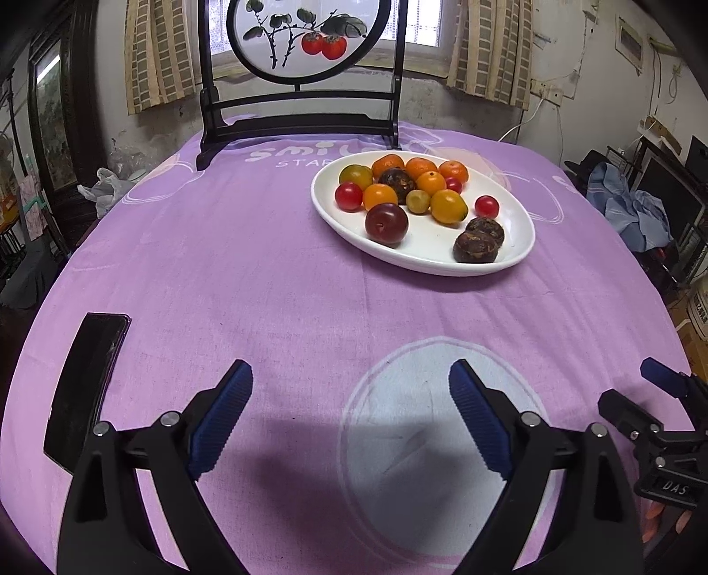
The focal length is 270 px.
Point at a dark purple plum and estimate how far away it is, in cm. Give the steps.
Location: (386, 222)
Edges: (366, 214), (407, 231)
Apparent span = sqrt((407 - 366)^2 + (231 - 214)^2) = 44 px
Real span: about 3.9 cm
Depth = focal length * real span / apparent span = 270 * 3.9 / 44 = 23.9 cm
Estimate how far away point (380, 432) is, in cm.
15.0
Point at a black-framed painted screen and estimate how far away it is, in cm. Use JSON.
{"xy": [305, 67], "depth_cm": 33.4}
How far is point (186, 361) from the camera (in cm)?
17.1
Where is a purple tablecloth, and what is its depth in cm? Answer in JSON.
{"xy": [266, 266], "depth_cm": 23.6}
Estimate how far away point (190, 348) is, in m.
0.18
